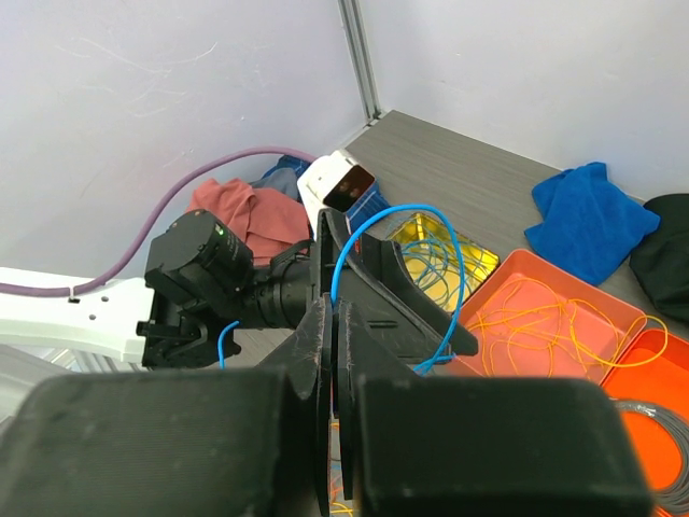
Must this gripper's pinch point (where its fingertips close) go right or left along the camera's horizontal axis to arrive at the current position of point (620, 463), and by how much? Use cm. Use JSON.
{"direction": "right", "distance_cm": 2.3}

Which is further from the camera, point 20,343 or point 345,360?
point 20,343

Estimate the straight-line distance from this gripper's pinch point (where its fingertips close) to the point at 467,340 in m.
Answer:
0.212

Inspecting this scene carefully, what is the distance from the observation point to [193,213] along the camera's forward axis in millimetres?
320

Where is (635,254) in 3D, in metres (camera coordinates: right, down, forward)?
(0.399, -0.005, 0.575)

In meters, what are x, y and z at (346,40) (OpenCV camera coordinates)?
(0.000, -0.455, 0.877)

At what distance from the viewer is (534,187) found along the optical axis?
2.376ft

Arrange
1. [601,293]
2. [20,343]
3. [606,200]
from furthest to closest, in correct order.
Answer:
[606,200], [601,293], [20,343]

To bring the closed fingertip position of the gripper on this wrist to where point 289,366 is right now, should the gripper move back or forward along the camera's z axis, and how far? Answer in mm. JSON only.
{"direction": "back", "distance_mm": 66}

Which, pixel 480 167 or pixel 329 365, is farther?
pixel 480 167

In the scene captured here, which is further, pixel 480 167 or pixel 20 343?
pixel 480 167

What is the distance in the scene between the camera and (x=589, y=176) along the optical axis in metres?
0.651

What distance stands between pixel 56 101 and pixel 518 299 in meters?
0.727

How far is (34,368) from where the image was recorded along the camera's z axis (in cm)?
43.9

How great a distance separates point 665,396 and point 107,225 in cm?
86.3

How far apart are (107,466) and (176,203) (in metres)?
0.837

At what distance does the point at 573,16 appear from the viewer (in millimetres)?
563

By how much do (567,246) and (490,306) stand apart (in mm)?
145

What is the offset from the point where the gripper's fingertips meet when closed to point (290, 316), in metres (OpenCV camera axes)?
(-0.042, 0.028, 0.188)

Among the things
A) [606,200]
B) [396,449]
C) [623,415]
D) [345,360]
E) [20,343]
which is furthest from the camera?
[606,200]

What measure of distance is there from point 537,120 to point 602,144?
11.1 centimetres

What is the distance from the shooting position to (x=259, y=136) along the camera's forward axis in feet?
2.797

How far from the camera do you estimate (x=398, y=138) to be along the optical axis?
90.9cm

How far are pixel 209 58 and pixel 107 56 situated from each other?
0.161m

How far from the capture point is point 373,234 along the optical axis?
0.764 m

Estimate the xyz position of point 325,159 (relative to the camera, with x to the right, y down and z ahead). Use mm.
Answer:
(-16, -77, 330)

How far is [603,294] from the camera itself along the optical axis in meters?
0.534
